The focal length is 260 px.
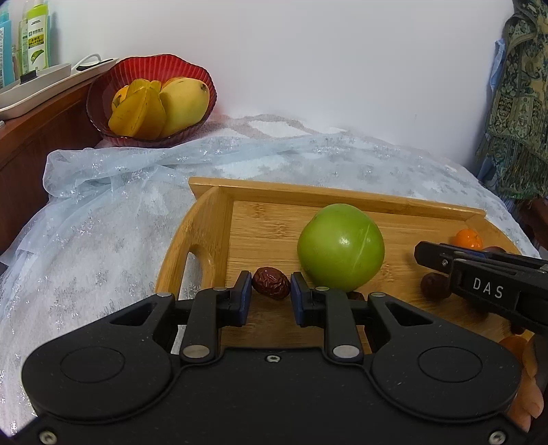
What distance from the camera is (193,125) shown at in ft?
1.151

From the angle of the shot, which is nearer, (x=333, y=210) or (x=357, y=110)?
(x=333, y=210)

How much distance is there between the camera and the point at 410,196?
32.0 centimetres

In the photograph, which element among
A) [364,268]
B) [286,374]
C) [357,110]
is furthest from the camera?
[357,110]

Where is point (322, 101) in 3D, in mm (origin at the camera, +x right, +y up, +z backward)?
(110, 250, -516)

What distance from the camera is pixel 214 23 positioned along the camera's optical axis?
15.39 inches

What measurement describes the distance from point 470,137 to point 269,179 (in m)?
0.663

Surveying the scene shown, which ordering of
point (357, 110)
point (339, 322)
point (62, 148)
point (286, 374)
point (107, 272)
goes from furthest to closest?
point (357, 110) > point (62, 148) > point (107, 272) > point (339, 322) > point (286, 374)

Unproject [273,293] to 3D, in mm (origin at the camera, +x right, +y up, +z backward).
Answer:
(1, -48, -153)

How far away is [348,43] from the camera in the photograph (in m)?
0.424

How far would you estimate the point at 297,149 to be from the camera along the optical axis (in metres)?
0.371

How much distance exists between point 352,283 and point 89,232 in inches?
9.21

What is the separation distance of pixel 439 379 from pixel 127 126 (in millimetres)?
384

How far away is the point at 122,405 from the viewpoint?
0.116 ft

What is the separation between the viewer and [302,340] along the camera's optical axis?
152mm

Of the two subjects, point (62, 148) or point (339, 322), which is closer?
point (339, 322)

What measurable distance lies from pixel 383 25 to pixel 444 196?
14.80 inches

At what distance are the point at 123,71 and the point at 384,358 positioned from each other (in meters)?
0.513

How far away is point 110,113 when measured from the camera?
0.322 metres

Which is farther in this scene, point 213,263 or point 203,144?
point 203,144

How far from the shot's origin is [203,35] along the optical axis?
0.405m

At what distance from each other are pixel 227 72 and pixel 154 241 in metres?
0.413

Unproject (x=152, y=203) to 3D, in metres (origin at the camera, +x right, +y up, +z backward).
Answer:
(-0.119, 0.013, -0.235)
